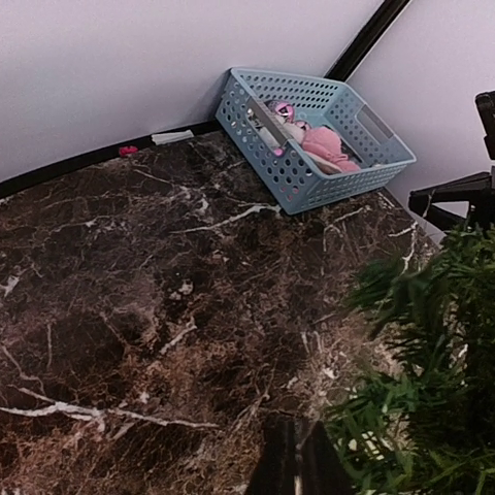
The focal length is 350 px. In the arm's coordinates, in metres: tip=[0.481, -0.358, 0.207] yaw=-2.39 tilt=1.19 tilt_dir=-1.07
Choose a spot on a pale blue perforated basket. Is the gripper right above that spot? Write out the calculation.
Pale blue perforated basket: pixel (300, 186)
Spot straight below the gripper: (166, 466)
Offset right in the picture ≈ 0.090 m
Offset up in the picture ≈ 0.303 m
Picture right, in the arm's axes = (cos(yaw), sin(yaw)) = (cos(-2.39), sin(-2.39)) = (-0.731, -0.683)
Picture up, in the arm's axes = (-sin(yaw), cos(yaw)) = (0.683, -0.731)
Move = offset right × picture right + offset up × picture up = 0.090 × (-0.731, -0.683) + 0.303 × (0.683, -0.731) = (0.141, -0.283) m
Goal = tip + move = (0.481, -0.358) + (0.141, -0.283) = (0.622, -0.641) m
Length of the move = √(0.141² + (-0.283)²) = 0.316 m
Lined up (within 0.02 m)? 0.316 ≥ 0.02, so no
